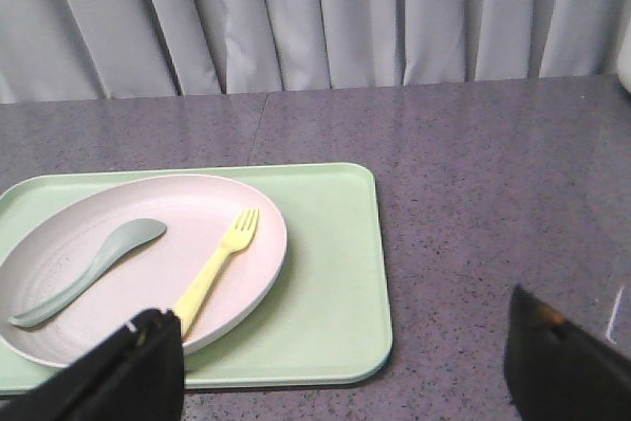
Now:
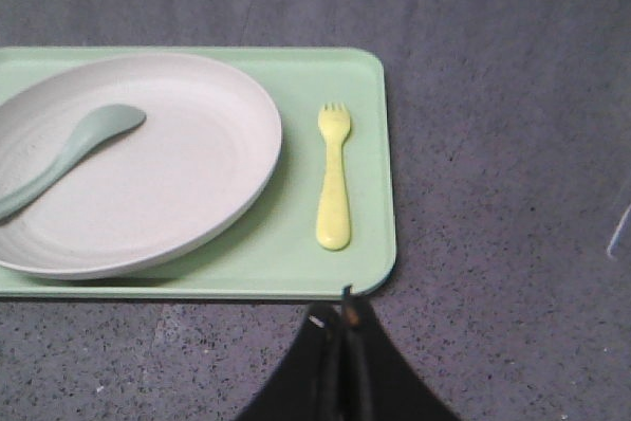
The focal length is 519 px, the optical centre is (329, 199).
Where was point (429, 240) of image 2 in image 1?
[422, 326]
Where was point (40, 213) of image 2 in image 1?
[73, 317]
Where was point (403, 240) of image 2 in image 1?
[398, 326]
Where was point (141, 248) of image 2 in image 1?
hidden
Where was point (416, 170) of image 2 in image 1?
[408, 264]
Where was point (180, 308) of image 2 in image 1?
[198, 398]
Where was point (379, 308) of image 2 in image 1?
[380, 390]
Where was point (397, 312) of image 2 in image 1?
[397, 393]
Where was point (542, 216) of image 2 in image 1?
hidden
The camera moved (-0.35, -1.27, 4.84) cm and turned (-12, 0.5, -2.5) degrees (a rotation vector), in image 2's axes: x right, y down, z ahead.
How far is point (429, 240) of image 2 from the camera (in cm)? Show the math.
Same point in image 1: (422, 326)
Lens distortion: small
Without the rotation = (422, 326) rotated by (12, -0.5, 2.5) degrees = (412, 218)
Disparity in y = 218 − 240 = -22 px
Pixels from centre = 218 − 199 = 19 px
Depth = (focal length × move down − pixels from centre × move ahead) / disparity = (519 × (-1.27) − 19 × 4.84) / (-22) = (-659.13 − 91.96) / (-22) = -751.09 / (-22) = 34.1 cm
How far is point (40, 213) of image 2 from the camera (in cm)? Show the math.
Same point in image 1: (73, 317)
Lens distortion: small
Without the rotation = (73, 317) rotated by (12, -0.5, 2.5) degrees = (71, 196)
Disparity in x = 71 − 40 = 31 px
Pixels from centre = 71 − 329 = -258 px
Depth = (focal length × move right − pixels from centre × move ahead) / disparity = (519 × (-0.35) − (-258) × 4.84) / 31 = (-181.65 − (-1248.72)) / 31 = 1067.07 / 31 = 34.4 cm
